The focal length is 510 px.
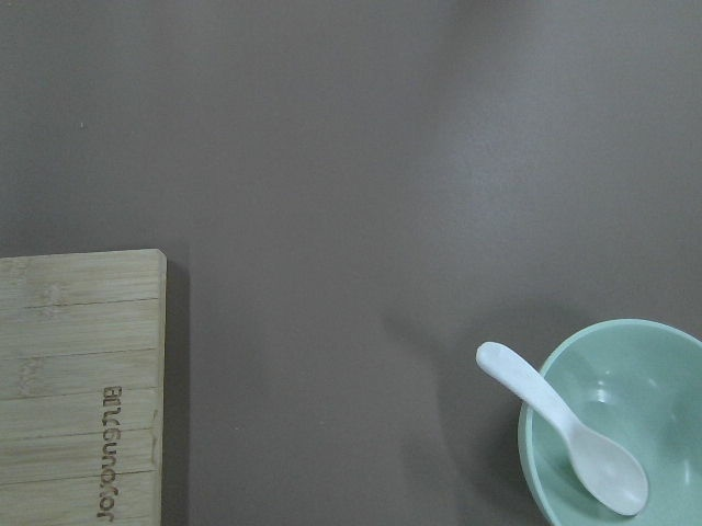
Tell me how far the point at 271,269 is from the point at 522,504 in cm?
20.9

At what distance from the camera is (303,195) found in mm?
354

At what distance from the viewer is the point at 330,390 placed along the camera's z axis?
31.2 cm

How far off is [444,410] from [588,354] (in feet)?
0.29

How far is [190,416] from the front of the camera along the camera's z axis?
0.30m

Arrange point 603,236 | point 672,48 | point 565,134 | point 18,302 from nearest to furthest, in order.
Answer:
point 18,302
point 603,236
point 565,134
point 672,48

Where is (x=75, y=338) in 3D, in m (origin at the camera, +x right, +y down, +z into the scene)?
(-0.162, 0.042, 0.298)

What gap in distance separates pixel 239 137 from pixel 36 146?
0.14 meters

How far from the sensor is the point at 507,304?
338 millimetres

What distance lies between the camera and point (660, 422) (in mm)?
302

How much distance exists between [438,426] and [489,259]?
11.7 centimetres

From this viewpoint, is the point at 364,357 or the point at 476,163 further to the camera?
the point at 476,163

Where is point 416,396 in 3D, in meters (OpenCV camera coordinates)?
(0.040, 0.080, 0.315)

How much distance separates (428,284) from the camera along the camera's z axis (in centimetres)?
33.9

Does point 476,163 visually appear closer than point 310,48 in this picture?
Yes

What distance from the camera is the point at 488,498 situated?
29.8 centimetres

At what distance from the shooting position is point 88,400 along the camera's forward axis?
287mm

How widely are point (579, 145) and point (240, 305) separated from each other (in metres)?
0.27

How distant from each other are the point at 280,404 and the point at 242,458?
3.6 centimetres

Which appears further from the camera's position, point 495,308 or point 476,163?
point 476,163

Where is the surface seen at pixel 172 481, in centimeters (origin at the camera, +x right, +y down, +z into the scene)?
(-10.2, 12.3, 29.0)

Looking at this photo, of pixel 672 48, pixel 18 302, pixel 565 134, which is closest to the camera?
pixel 18 302

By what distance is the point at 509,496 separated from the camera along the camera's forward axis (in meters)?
0.30
